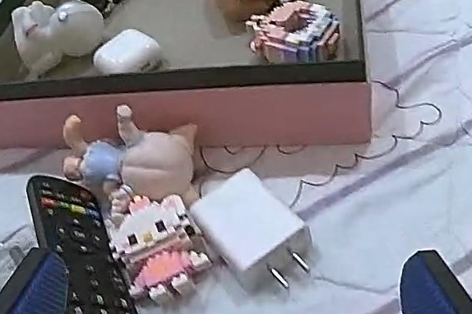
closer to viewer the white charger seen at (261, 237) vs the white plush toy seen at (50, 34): the white charger
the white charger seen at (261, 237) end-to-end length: 5.5 cm
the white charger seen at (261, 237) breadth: 4.0 cm
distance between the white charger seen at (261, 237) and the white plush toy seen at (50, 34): 23.0 cm
